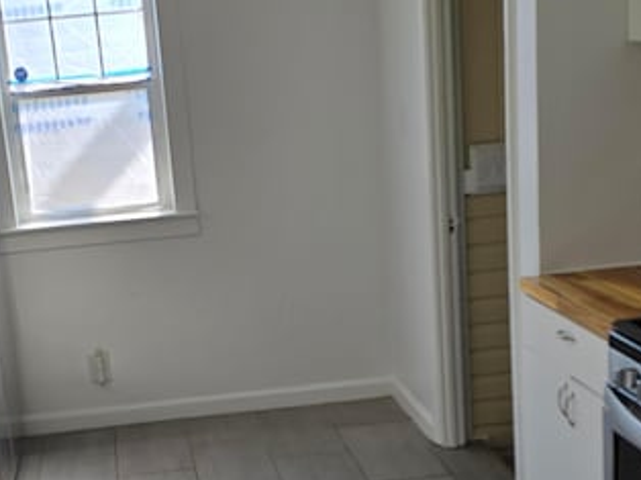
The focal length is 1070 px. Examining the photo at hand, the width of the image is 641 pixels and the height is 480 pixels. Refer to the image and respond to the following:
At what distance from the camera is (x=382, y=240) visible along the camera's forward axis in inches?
181

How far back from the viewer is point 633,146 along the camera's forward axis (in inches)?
119

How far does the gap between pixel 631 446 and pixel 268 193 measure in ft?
7.94

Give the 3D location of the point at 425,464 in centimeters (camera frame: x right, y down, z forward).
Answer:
(39, 83, 396)

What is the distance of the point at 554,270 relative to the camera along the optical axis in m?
3.02

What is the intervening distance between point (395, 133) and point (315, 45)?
1.60 feet

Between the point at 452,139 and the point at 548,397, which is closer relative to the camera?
the point at 548,397

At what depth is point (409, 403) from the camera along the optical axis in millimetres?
4475

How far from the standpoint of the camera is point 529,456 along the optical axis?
307 centimetres

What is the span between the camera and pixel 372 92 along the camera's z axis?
4.50 m

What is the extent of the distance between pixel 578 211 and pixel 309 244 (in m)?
1.73

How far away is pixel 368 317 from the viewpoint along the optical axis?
4669 mm

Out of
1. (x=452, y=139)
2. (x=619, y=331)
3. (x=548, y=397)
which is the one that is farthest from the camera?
(x=452, y=139)

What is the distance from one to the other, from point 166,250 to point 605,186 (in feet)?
6.60

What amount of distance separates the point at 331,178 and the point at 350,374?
0.86 meters

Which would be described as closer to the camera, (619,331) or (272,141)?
(619,331)

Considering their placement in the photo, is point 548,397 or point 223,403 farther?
point 223,403

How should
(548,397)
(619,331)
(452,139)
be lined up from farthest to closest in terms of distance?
(452,139) > (548,397) > (619,331)

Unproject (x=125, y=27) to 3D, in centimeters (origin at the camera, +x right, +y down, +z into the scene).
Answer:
(-79, -85, 432)

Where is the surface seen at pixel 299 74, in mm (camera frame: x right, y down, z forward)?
(-92, -671, 4428)

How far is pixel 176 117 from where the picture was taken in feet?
14.3

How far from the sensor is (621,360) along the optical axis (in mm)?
2368

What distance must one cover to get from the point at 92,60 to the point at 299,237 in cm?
112
